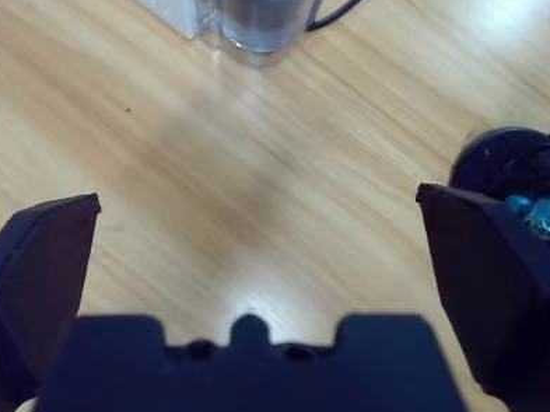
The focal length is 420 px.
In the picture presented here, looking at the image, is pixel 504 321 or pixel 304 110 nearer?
pixel 504 321

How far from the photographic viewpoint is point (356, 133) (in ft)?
1.112

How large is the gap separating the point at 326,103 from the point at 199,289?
178 millimetres

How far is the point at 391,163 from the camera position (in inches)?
13.37

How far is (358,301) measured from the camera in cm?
32.3

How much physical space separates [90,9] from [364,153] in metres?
0.245

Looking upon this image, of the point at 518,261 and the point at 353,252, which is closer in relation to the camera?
the point at 518,261

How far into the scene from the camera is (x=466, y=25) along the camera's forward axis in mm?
362

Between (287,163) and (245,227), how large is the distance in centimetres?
6.1

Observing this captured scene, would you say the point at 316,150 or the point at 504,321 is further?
the point at 316,150

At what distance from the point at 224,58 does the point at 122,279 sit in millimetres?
190

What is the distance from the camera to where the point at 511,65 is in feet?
1.192

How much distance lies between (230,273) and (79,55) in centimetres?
20.6

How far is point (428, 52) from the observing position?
35.5 centimetres

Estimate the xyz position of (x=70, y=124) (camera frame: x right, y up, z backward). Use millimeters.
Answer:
(-156, 63, -310)

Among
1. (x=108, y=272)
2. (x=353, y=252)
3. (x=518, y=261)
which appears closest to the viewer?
(x=518, y=261)

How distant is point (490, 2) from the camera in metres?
0.367

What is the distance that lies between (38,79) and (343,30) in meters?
0.245

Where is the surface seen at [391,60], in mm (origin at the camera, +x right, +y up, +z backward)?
(94, 118, -350)

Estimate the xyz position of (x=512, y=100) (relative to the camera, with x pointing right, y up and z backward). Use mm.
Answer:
(197, 87, -360)

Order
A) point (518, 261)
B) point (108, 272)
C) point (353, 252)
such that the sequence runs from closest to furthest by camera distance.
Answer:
point (518, 261) < point (108, 272) < point (353, 252)

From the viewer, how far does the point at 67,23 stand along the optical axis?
1.047 feet

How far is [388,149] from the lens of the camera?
341mm
